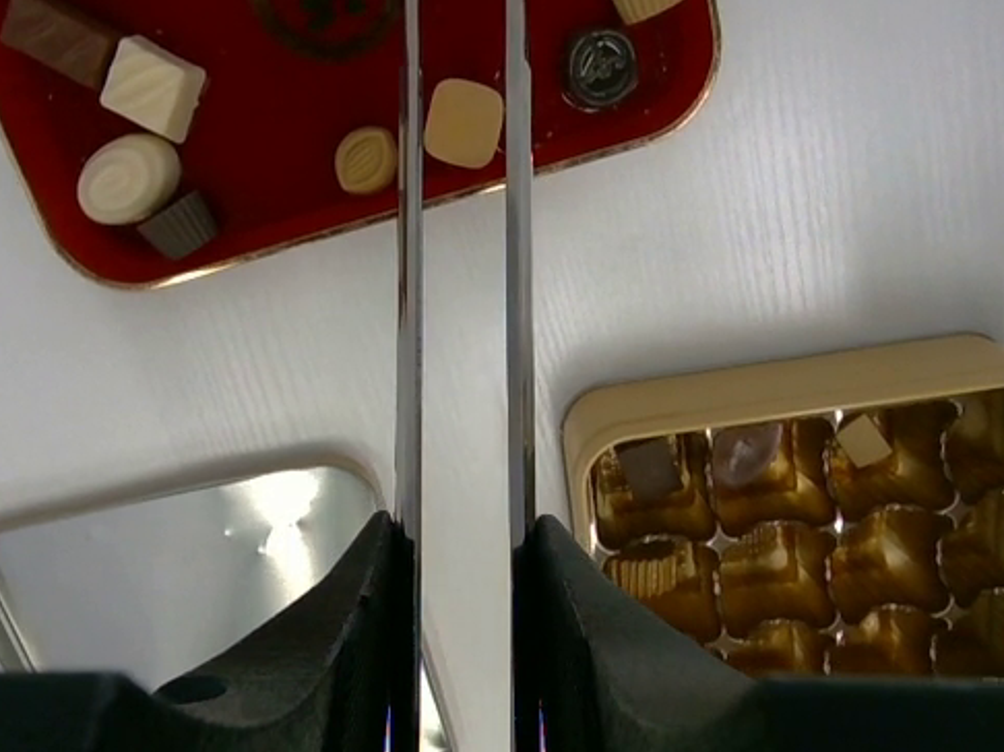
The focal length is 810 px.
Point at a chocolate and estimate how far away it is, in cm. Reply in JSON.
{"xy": [52, 32], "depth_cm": 26.2}
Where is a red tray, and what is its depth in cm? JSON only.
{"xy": [277, 110], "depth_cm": 28.6}
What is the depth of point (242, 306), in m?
0.312
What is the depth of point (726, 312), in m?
0.315
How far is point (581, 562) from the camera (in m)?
0.118
